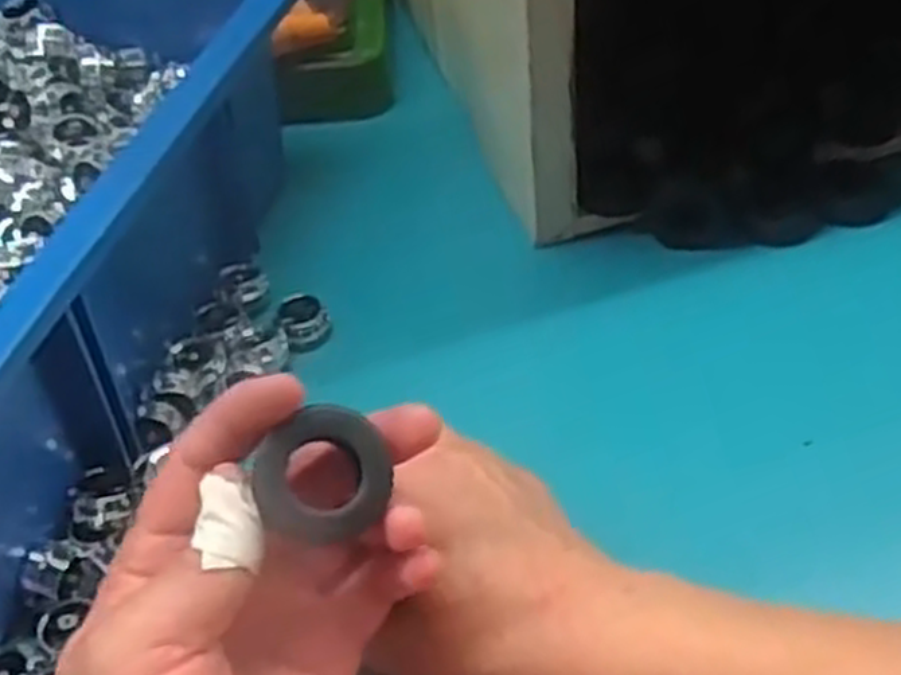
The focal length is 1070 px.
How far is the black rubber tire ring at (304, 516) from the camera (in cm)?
29.3
